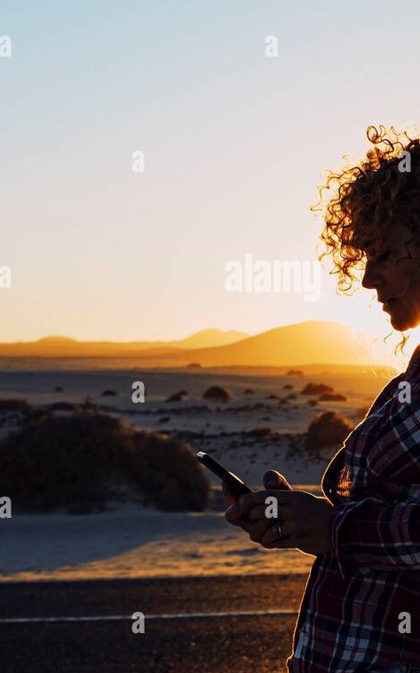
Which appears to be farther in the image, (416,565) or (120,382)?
(120,382)

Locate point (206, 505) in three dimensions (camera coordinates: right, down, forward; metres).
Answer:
(-0.05, 2.62, 20.30)

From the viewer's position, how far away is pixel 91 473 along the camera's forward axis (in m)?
19.6

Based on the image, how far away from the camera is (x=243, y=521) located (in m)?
2.49

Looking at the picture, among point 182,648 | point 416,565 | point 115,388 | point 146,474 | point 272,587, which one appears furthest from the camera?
point 115,388

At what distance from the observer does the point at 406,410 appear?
2.46 meters

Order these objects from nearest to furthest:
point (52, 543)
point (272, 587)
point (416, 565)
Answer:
1. point (416, 565)
2. point (272, 587)
3. point (52, 543)

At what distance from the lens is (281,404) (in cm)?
5034

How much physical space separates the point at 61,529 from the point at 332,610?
50.4 ft

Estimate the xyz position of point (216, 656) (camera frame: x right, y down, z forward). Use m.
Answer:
(0.04, 2.20, 9.03)

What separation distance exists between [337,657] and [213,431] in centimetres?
3578

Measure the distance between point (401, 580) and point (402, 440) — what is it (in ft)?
0.84

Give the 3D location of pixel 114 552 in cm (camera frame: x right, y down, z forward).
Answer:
(-113, 257, 1566)

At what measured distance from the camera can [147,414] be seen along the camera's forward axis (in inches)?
1839

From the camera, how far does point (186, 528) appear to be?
17.5m

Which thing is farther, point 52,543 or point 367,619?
point 52,543

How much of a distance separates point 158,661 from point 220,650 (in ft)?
1.75

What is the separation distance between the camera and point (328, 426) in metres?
28.7

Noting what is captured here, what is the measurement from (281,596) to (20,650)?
3203 millimetres

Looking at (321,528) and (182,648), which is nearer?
(321,528)

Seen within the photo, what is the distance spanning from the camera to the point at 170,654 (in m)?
9.12

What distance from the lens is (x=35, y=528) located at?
1753 cm

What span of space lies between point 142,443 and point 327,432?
30.5 ft
